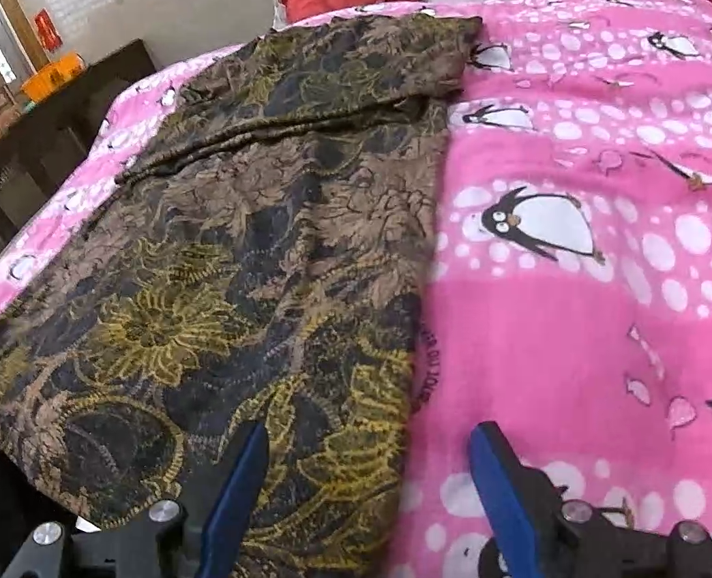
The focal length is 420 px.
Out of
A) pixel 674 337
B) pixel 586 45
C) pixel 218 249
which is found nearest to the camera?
pixel 674 337

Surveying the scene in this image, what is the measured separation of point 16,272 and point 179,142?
10.90 inches

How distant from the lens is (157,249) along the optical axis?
10.92 inches

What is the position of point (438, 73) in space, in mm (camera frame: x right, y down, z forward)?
(69, -185, 319)

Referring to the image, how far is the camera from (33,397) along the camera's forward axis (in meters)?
0.185

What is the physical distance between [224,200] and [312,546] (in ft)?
0.845

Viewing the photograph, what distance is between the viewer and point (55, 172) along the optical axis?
56.12 inches

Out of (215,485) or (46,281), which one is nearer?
(215,485)

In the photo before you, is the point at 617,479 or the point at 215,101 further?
the point at 215,101

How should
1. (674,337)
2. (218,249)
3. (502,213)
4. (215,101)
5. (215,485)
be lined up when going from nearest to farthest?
(215,485), (674,337), (502,213), (218,249), (215,101)

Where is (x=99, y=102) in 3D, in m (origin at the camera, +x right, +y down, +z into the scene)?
(-1.165, -0.874, 1.507)

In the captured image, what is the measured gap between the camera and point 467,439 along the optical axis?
120 millimetres

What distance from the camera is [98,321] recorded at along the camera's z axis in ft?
0.733

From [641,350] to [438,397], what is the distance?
80 millimetres

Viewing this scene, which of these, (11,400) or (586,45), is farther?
(586,45)

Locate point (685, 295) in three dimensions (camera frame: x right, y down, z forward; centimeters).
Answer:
(14.9, 0.0, 14.6)

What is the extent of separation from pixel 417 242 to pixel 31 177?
180.8 cm

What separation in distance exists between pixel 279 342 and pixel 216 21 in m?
1.831

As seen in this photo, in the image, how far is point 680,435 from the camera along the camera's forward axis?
0.109 metres

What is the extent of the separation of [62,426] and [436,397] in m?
0.182

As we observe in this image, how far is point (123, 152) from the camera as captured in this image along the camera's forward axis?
1.814 ft

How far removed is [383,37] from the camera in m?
0.404

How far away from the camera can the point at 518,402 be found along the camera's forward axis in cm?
12.3
